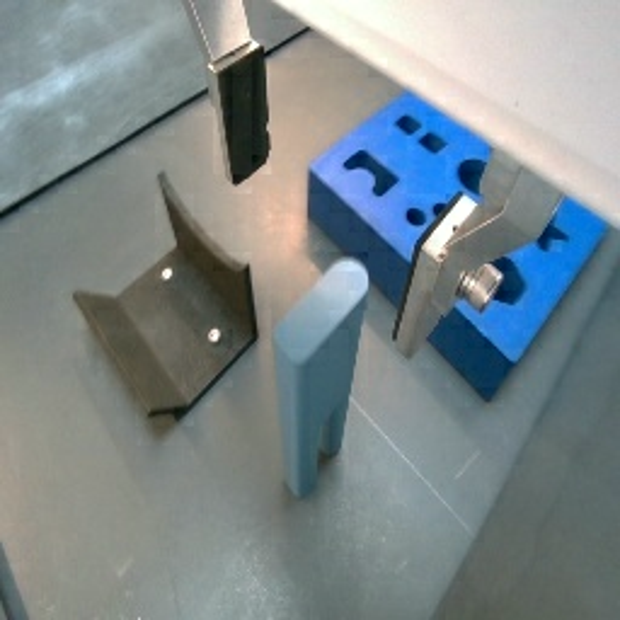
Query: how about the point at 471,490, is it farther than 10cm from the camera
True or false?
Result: true
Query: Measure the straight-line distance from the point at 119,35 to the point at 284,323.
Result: 45.3cm
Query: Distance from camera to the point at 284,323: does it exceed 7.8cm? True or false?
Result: true
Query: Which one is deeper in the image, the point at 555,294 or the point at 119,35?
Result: the point at 119,35
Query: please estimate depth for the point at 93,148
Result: 45.6cm
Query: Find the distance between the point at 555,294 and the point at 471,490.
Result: 13.9cm
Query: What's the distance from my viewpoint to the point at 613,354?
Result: 30.3cm
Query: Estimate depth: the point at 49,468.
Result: 29.3cm
